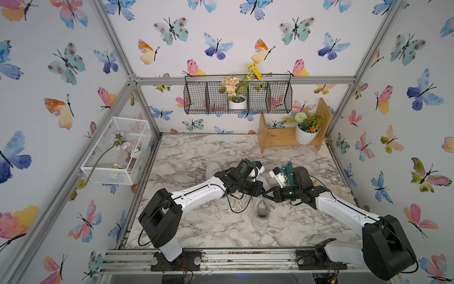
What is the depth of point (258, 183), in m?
0.72
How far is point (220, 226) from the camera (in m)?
0.85
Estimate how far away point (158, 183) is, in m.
0.99
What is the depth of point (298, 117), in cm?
100.5
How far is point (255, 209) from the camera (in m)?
0.81
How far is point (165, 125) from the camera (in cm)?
121.9
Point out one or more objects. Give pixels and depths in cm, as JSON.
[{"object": "white wire mesh basket", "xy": [125, 154], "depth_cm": 74.4}, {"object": "white pot orange flowers", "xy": [307, 127], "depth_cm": 102.3}, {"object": "wooden shelf stand", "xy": [275, 137], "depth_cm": 111.5}]
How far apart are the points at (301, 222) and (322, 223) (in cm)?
10.3
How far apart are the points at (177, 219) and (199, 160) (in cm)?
66.8
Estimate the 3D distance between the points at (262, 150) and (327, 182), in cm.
40.8
